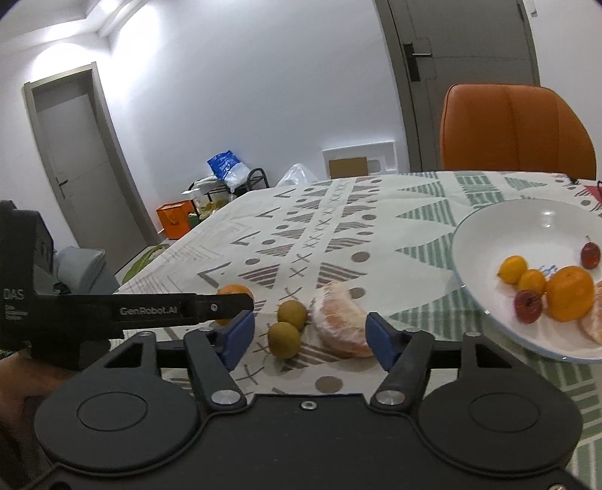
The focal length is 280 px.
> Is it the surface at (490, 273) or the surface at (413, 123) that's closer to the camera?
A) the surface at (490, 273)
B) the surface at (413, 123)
A)
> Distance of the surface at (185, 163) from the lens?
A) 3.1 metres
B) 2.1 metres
B)
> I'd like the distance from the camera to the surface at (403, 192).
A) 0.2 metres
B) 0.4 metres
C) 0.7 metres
B)
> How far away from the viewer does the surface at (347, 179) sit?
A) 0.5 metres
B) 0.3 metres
A)
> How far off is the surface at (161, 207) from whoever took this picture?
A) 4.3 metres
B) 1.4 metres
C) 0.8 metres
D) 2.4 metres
D)
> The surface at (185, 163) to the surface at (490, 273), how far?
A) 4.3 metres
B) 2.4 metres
B)
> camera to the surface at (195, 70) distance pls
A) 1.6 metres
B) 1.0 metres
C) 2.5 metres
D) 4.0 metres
A)
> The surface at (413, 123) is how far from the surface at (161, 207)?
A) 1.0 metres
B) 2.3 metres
B)
